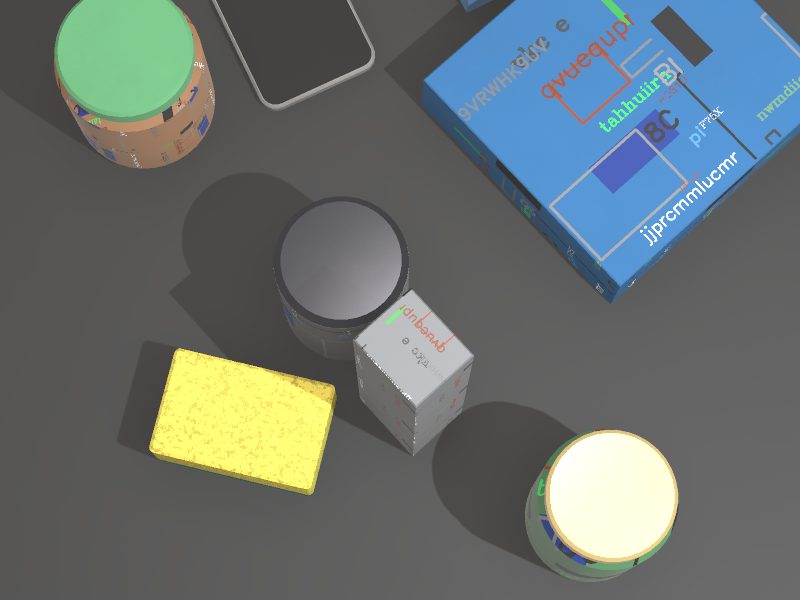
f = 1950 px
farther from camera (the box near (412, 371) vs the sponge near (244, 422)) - the sponge
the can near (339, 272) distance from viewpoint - 1058 mm
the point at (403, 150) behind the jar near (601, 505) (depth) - 173 mm
